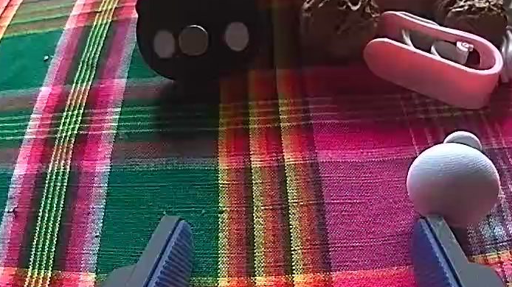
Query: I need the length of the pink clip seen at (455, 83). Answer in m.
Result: 0.044 m or so.
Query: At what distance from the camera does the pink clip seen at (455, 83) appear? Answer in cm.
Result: The pink clip seen at (455, 83) sits about 14.6 cm away.
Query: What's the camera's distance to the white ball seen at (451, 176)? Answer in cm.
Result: I'd estimate 11.3 cm.
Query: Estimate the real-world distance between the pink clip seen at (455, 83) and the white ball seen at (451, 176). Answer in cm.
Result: Looks like 4.4 cm.
